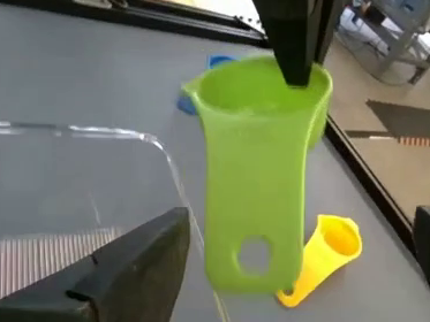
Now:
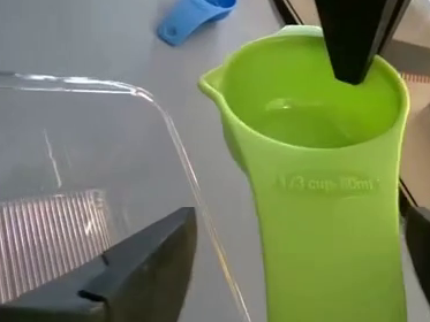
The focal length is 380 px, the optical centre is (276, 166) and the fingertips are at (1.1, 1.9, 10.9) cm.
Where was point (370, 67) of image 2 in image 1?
[310, 73]
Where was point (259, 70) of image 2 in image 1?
[231, 85]
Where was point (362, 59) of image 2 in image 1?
[301, 64]
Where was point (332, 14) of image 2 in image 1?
[276, 36]
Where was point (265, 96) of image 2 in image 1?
[237, 104]
